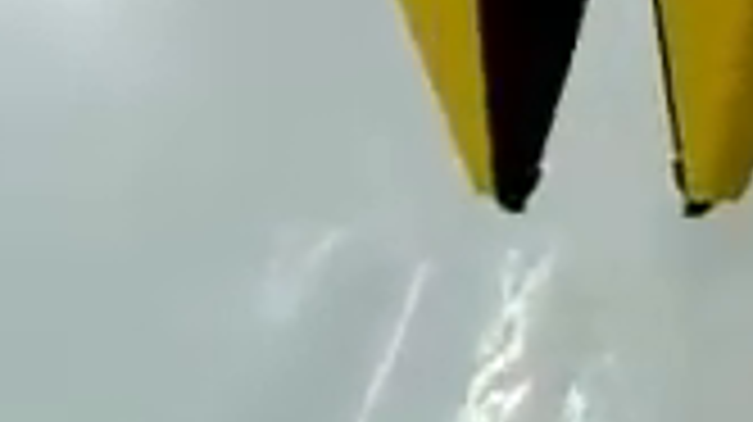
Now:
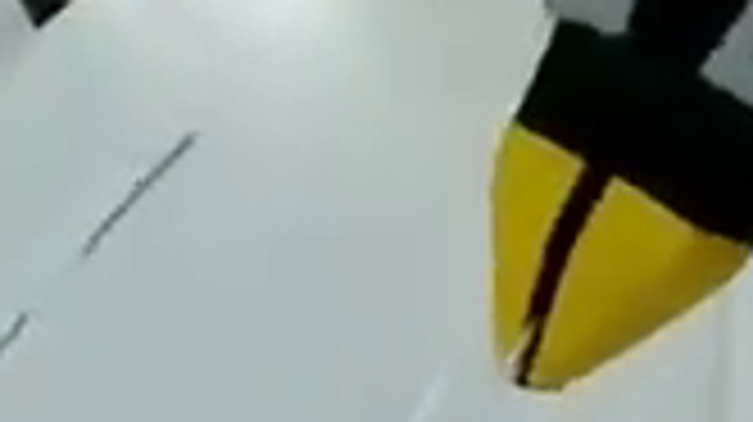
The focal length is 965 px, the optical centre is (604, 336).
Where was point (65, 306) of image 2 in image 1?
out of view
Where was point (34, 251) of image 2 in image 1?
out of view
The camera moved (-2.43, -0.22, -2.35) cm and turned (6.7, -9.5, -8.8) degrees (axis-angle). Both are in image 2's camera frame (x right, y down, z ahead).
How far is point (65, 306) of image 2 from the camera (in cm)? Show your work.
In image 1: out of view, so can't triangulate
Estimated depth: about 46.6 cm
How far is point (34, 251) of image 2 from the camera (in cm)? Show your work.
In image 1: out of view, so can't triangulate
Estimated depth: about 53.0 cm
